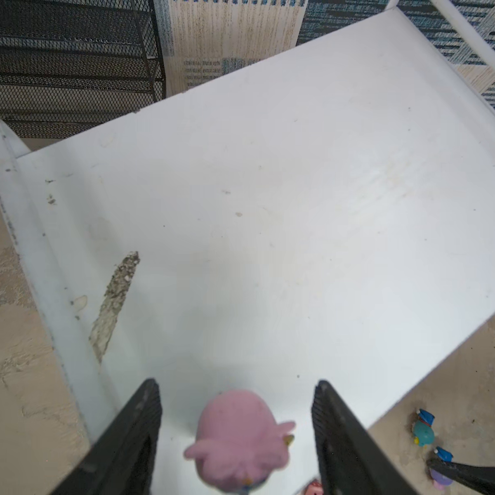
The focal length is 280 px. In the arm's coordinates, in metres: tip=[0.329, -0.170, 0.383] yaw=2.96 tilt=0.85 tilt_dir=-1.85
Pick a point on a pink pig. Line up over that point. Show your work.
Pink pig: at (237, 451)
Going straight down, the gripper lands at: (237, 399)
Error right in the picture ≈ -0.002 m
Error up in the picture ≈ -0.011 m
Picture right, in the arm's axes = (cos(yaw), sin(yaw)) = (cos(2.96), sin(2.96)) = (-0.984, 0.181)
Picture up, in the arm's axes = (-sin(yaw), cos(yaw)) = (-0.181, -0.984)
Move = error right × picture right + error up × picture up = -0.002 × (-0.984, 0.181) + (-0.011) × (-0.181, -0.984) = (0.004, 0.010) m
New position = tip + move = (0.329, -0.170) + (0.004, 0.010) = (0.333, -0.160) m
Length of the move = √(0.004² + 0.010²) = 0.011 m
Lined up before moving (within 0.02 m)? 0.011 < 0.02, so yes
